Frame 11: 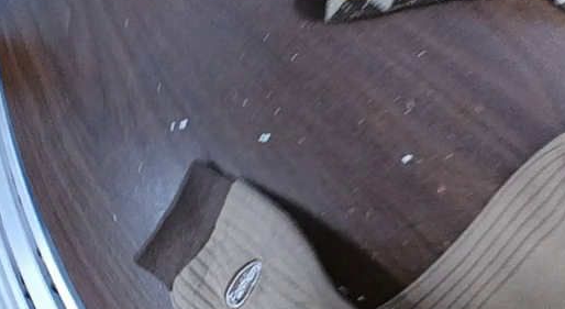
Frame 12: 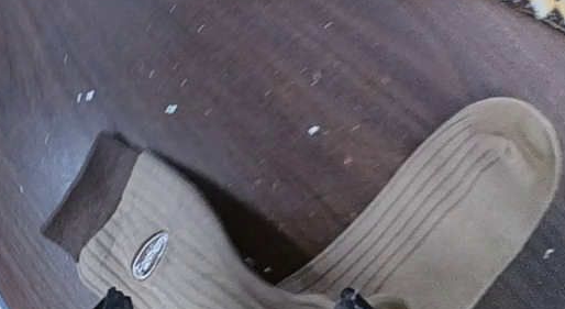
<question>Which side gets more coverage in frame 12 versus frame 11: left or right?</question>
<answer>right</answer>
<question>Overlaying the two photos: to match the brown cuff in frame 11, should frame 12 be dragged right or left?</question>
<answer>right</answer>
